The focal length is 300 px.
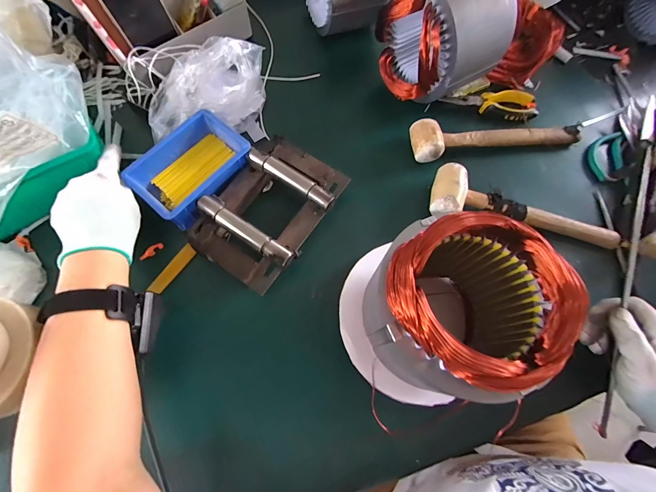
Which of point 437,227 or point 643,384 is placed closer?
point 437,227

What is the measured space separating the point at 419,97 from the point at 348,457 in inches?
19.99

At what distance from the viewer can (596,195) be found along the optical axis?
18.09 inches

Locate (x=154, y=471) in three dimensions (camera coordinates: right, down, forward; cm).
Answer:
(-17.6, 22.8, 30.6)

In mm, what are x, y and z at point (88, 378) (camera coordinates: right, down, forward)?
(-197, 109, 248)

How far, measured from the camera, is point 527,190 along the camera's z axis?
49.5cm

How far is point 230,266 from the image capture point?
379 millimetres

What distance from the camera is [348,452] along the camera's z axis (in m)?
0.337

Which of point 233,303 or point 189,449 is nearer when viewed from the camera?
point 189,449

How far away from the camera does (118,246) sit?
0.324 m

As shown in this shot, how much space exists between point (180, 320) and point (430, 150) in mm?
408

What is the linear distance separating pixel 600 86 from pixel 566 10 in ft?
0.756

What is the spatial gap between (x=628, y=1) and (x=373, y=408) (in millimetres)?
952

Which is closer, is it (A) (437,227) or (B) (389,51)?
(A) (437,227)

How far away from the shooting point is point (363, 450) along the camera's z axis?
13.25 inches

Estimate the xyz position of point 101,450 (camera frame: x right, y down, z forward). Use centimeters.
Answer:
(-17.1, 15.4, 22.8)

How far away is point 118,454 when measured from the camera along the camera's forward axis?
0.236 m

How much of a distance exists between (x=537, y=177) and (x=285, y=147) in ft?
1.349

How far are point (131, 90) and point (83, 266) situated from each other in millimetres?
316

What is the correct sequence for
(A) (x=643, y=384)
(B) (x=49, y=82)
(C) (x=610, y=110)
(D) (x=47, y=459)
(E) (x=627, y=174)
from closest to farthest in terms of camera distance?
(D) (x=47, y=459) → (A) (x=643, y=384) → (B) (x=49, y=82) → (E) (x=627, y=174) → (C) (x=610, y=110)

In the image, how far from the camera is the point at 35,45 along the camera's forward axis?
16.55 inches

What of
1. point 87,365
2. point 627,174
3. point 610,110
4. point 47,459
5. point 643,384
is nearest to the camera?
point 47,459

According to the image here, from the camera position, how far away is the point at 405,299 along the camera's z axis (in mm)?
227
